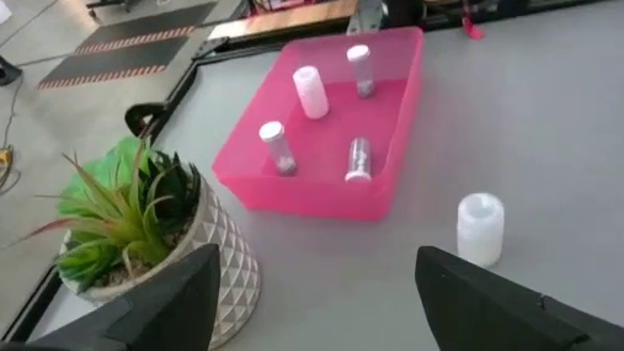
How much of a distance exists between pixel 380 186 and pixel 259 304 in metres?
0.15

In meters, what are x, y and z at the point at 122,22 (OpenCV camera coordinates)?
(-1.761, -1.416, 3.623)

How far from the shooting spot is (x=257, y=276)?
365mm

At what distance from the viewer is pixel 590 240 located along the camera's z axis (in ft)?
1.06

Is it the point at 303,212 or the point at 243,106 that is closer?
the point at 303,212

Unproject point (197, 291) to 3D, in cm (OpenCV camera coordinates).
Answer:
(-2.5, 2.5, 8.3)

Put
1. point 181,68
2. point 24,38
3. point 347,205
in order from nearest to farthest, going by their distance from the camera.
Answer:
point 347,205 → point 181,68 → point 24,38

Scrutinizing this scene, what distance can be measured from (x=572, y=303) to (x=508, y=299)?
0.28 meters

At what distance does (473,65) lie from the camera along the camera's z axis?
50.6cm

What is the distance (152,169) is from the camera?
283 millimetres

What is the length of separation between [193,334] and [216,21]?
3230 mm

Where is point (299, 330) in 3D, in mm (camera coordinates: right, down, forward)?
(-11, 132, 333)

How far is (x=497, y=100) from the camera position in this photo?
455mm

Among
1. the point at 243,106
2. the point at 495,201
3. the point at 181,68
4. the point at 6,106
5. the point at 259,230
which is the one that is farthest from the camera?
the point at 6,106

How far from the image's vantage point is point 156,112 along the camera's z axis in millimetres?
623

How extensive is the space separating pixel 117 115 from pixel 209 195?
2.50 metres

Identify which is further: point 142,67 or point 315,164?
point 142,67

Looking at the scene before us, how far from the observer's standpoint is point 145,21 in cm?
344.8

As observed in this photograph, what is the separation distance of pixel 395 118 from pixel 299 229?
18.1cm

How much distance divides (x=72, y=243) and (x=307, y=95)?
0.31 metres

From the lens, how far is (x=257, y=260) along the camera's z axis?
15.50 inches

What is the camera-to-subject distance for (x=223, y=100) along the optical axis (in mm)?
616

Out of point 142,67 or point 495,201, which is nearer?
point 495,201
